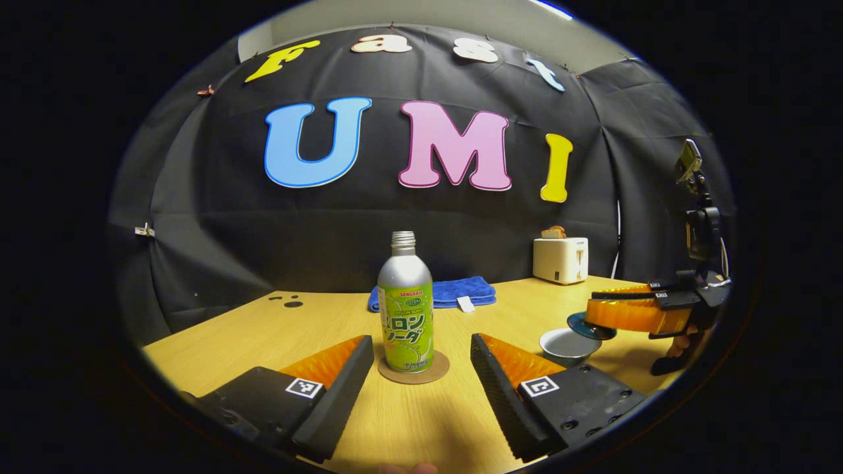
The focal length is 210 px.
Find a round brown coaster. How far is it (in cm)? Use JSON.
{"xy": [438, 366], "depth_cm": 22.8}
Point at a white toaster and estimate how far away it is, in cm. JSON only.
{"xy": [560, 261], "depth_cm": 58.6}
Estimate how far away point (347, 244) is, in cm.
54.8
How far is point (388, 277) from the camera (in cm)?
20.7
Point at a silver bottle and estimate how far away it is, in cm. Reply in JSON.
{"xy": [406, 309], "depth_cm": 20.4}
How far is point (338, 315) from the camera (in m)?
0.422
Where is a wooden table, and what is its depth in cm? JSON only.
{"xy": [309, 330], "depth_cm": 33.0}
